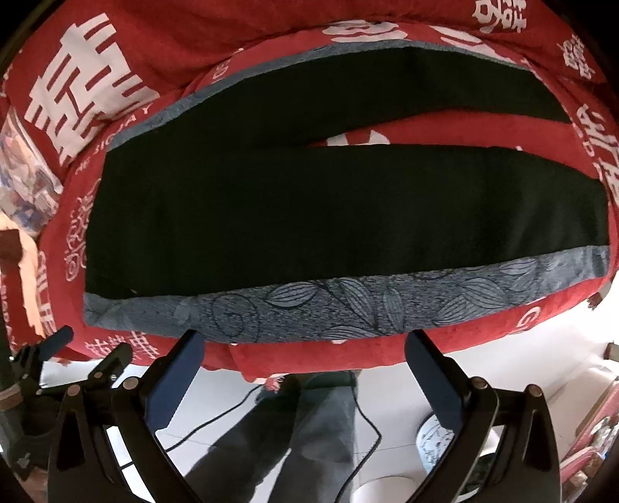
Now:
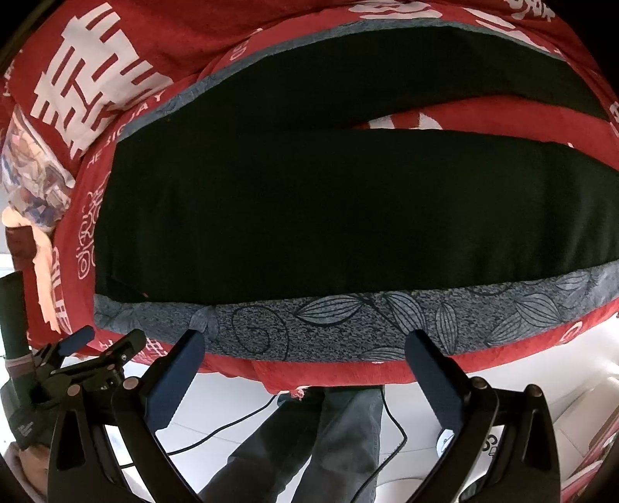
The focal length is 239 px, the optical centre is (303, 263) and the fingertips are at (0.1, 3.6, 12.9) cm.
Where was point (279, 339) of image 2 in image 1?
[252, 322]
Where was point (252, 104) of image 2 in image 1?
[230, 123]
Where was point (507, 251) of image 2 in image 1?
[448, 242]
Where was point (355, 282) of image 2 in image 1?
[313, 270]
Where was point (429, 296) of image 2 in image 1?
[375, 280]
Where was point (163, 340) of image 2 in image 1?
[149, 332]
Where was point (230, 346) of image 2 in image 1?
[210, 332]
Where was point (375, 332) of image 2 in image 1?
[331, 312]
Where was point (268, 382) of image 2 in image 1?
[244, 369]
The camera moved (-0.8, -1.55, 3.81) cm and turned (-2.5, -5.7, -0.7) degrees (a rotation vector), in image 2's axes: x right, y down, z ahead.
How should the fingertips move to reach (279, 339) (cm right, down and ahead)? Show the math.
Match in image 1: (252, 322)
Lens distortion: small
Without the rotation = (252, 322) rotated by (2.5, 5.7, 0.7) degrees = (276, 310)
Shift in y = 310 − 339 = -29 px
Pixels from centre = 310 − 263 = 47 px
Depth = (focal length × move down − pixels from centre × move ahead) / shift = (239 × (-1.55) − 47 × 3.81) / (-29) = (-370.45 − 179.07) / (-29) = -549.52 / (-29) = 18.9 cm
Right of the camera ≈ -2.0 cm
Down from the camera ≈ 6.3 cm
From the fingertips = (right, down, depth) − fingertips = (-2.0, 6.3, 18.9) − (0.1, 3.6, 12.9) = (-2.1, 2.7, 6.0) cm
Between the fingers? no
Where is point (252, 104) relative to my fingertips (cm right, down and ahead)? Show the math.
Match in image 1: (230, 123)
Lens distortion: too large to triangulate
Depth ≈ 20.3 cm
Right of the camera ≈ -5.4 cm
Down from the camera ≈ -16.5 cm
From the fingertips = (right, down, depth) − fingertips = (-5.4, -16.5, 20.3) − (0.1, 3.6, 12.9) = (-5.5, -20.1, 7.4) cm
Between the fingers? no
